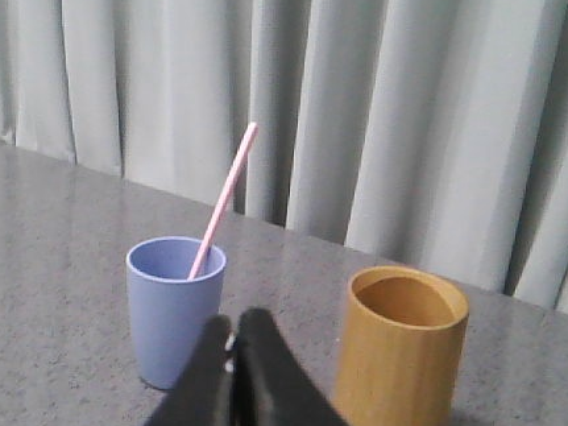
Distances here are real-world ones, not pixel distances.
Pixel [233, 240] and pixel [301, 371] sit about 70.9 cm from each other.
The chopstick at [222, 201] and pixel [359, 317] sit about 17.3 cm from each other.
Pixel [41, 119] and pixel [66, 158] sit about 7.4 cm from each other.
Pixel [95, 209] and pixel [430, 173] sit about 42.8 cm from each other.
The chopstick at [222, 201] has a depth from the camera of 54.0 cm.
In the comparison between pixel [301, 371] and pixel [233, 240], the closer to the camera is pixel [301, 371].
